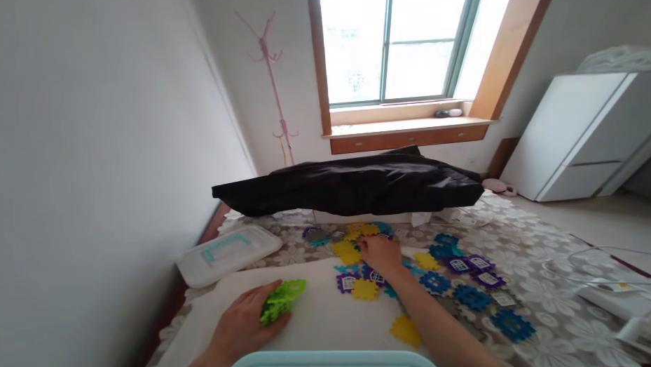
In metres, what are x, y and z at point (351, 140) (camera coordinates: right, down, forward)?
(0.236, -0.493, 2.068)

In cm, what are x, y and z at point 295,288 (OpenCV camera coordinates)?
(-6.3, 28.9, 42.9)

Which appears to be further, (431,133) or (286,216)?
(431,133)

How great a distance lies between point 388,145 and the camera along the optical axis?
2122 millimetres

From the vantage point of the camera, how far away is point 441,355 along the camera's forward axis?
273mm

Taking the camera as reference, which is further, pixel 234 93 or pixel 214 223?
pixel 234 93

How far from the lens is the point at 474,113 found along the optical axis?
2.34 m

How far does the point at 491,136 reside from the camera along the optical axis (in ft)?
7.79

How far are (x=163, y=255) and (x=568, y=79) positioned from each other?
8.922 ft

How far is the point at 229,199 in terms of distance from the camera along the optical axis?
62.2cm

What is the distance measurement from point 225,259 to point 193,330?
0.20 m

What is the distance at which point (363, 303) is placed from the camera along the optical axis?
401 mm

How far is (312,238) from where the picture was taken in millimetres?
613

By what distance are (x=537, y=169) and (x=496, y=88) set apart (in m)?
1.01

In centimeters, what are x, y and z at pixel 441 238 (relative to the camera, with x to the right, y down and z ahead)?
(31.5, 19.7, 57.5)

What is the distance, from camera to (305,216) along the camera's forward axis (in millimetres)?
739

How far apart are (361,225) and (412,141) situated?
5.654ft

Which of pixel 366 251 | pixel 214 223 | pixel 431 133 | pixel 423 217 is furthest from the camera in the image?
pixel 431 133

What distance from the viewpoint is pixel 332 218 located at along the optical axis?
0.69 metres

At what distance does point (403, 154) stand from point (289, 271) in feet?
1.80

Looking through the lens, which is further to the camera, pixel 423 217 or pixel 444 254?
pixel 423 217

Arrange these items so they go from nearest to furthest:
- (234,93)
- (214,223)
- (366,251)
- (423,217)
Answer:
(366,251)
(423,217)
(214,223)
(234,93)

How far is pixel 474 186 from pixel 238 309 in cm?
61.8
